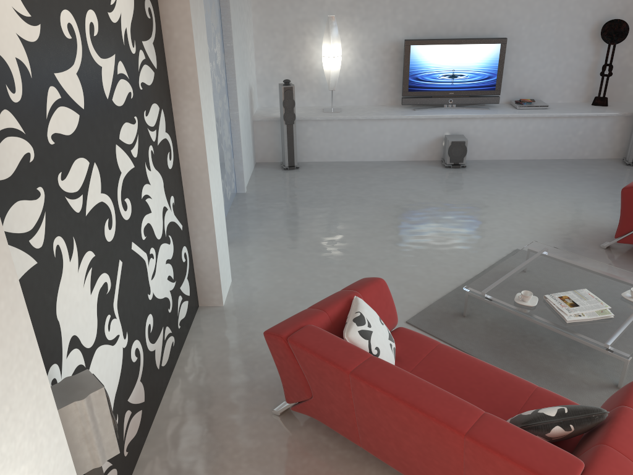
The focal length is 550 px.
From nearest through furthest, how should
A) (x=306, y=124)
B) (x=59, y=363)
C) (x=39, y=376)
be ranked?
(x=39, y=376) → (x=59, y=363) → (x=306, y=124)

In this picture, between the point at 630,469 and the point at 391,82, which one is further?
the point at 391,82

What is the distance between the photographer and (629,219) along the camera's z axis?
4.92m

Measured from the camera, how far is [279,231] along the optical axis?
5.71 meters

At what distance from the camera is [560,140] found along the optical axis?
296 inches

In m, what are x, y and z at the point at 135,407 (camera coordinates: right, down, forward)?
(-1.00, 0.93, 3.02)

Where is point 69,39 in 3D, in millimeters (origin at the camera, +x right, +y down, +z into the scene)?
(-1033, -826, 2292)

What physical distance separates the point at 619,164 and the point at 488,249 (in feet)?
11.2

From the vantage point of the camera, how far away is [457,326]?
4115mm

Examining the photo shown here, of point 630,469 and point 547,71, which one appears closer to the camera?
point 630,469

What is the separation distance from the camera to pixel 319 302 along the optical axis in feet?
10.5

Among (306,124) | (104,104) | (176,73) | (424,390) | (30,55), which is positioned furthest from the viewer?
(306,124)

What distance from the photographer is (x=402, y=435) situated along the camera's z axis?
2531 millimetres

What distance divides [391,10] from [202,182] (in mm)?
4719

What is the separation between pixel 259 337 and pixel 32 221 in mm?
2288

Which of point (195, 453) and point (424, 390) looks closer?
point (424, 390)

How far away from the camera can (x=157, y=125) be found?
11.3 feet

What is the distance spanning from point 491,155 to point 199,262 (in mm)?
4930

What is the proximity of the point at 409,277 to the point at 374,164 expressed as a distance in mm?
3111

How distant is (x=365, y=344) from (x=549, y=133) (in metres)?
5.78

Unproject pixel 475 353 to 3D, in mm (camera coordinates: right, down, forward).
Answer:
(1111, 809, 3827)

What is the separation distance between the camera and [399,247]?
5.31 metres

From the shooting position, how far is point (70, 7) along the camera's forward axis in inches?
90.7
